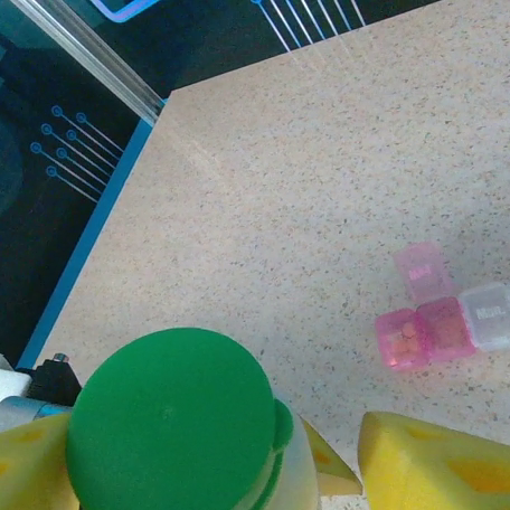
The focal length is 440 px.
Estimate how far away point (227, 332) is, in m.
0.434
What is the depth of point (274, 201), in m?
0.476
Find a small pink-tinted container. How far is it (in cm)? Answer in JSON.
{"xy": [402, 336], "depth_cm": 30.0}
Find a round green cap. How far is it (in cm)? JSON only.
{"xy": [171, 430], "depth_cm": 7.5}
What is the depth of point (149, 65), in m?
0.744
